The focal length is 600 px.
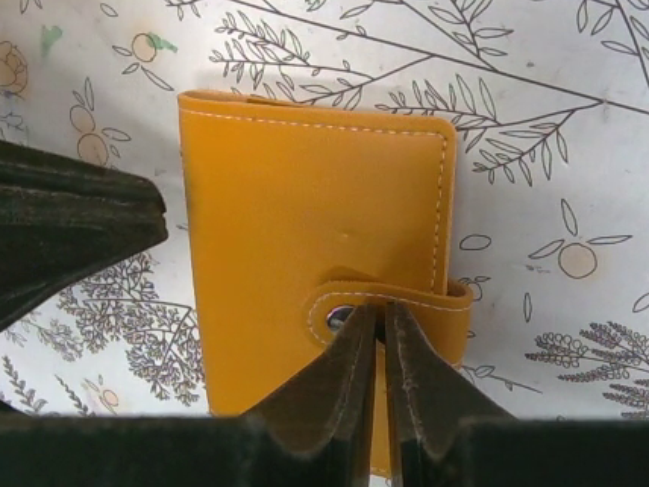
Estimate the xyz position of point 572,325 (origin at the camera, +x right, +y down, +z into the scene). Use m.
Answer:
(0.064, 0.021, 0.147)

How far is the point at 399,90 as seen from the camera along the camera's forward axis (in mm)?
145

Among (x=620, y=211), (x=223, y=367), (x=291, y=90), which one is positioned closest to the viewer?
(x=620, y=211)

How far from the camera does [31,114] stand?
8.07 inches

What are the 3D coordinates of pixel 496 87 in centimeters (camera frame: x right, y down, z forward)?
(4.0, -3.6, 13.4)

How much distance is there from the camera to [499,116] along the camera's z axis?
136mm

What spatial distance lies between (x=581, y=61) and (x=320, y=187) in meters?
0.067

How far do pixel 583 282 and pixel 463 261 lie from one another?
31 millimetres

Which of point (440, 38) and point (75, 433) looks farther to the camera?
point (440, 38)

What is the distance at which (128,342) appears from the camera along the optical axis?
0.227 m

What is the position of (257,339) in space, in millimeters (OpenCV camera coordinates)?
(-19, 27, 173)

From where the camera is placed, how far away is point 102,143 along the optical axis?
0.641 feet

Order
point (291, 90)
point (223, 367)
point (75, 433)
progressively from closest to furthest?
point (75, 433), point (291, 90), point (223, 367)

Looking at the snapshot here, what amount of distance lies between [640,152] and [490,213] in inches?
1.48

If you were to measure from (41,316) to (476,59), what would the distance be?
196 mm

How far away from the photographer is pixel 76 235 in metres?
0.145

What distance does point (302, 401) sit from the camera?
0.087 metres

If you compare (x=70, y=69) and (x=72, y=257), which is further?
(x=70, y=69)

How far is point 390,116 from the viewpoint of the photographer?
0.138 meters

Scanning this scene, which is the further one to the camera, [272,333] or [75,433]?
[272,333]

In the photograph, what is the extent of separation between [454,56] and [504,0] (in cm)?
1.6

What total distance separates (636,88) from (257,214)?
95 millimetres

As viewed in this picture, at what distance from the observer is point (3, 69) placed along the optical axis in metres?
0.202
